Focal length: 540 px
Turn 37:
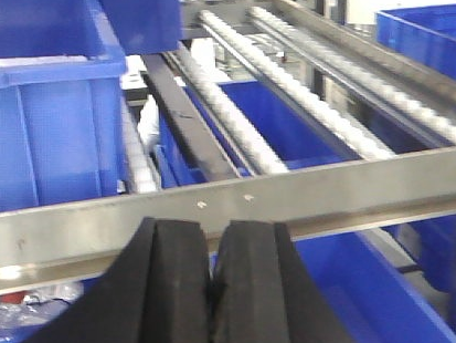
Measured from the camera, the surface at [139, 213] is 598 millimeters away.
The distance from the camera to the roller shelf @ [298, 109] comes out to 902 millimeters.
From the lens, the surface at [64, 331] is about 76 millimeters away.
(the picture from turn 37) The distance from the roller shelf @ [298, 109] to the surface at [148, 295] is 831 millimeters.
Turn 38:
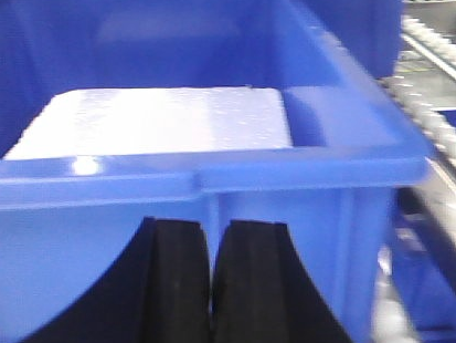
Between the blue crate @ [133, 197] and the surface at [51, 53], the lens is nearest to the blue crate @ [133, 197].
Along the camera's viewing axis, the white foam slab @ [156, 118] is 522 millimeters out.
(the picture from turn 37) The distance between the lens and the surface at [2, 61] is 766 millimeters.
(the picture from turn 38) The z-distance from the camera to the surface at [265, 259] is 105 millimeters.
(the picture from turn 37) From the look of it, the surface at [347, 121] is 797 millimeters from the camera.
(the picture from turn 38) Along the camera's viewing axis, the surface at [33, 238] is 273 millimeters out.
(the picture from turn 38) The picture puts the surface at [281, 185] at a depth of 255 millimeters.
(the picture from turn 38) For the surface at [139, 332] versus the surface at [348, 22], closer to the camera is the surface at [139, 332].
